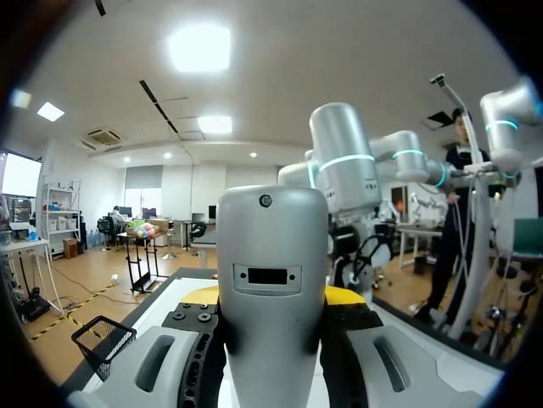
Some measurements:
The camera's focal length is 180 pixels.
Please tell me the depth of the surface at (423, 193) as seen from the camera. Tell me briefly. -> About 346 cm.
Is the surface at (149, 171) more distant from the camera than 220 cm? -> yes
between the surface at (237, 101) and the surface at (176, 221) which is further from camera
Tell me briefly. -> The surface at (176, 221) sits farther back.
